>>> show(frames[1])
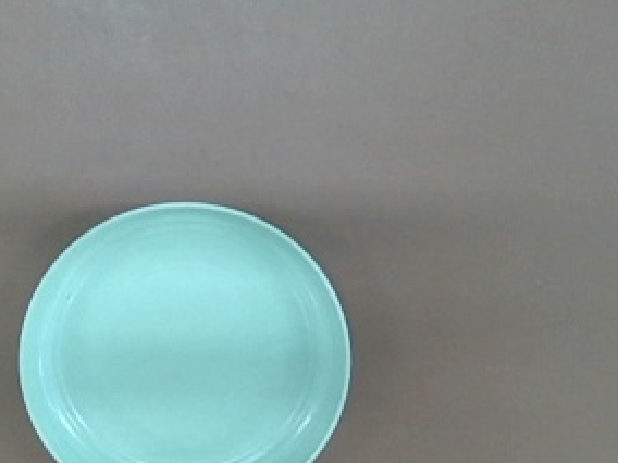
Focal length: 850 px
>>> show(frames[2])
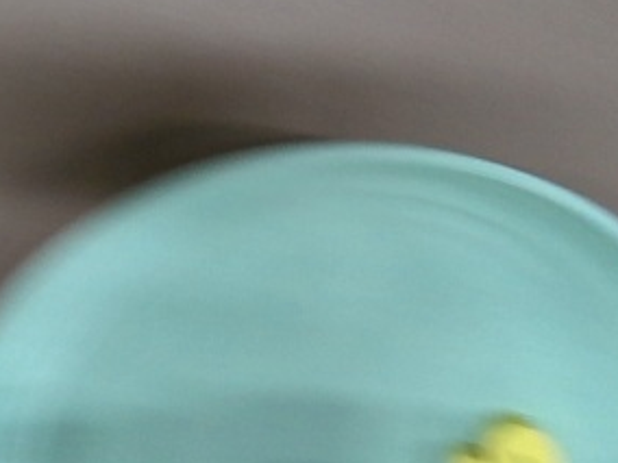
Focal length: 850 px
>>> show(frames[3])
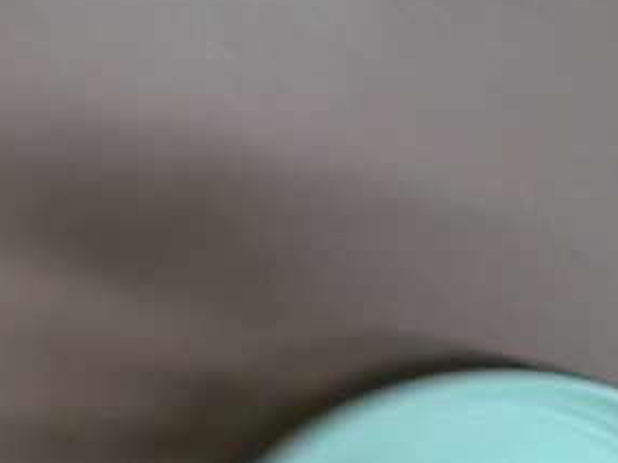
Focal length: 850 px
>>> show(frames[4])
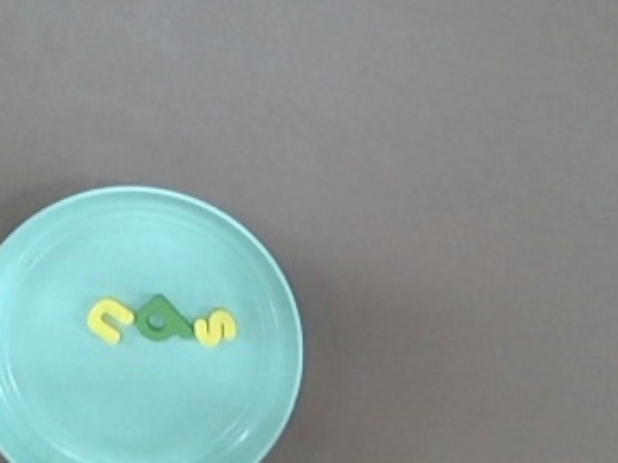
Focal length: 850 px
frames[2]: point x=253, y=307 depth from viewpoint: 20.0 cm.
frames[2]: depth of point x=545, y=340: 20.9 cm.
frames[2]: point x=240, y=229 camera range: 19.0 cm.
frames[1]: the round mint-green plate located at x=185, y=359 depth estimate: 51.5 cm.
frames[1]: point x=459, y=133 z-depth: 52.4 cm.
